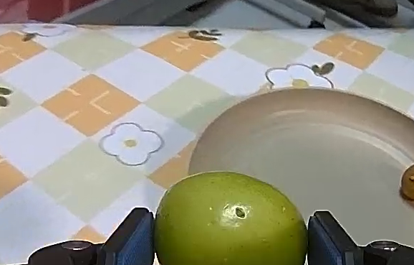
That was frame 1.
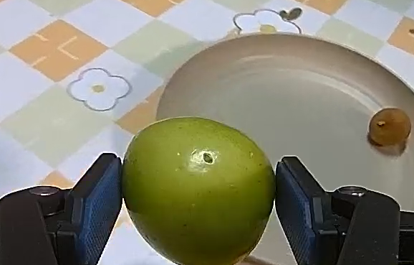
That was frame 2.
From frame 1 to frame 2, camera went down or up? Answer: Down.
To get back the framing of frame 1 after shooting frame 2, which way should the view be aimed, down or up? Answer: Up.
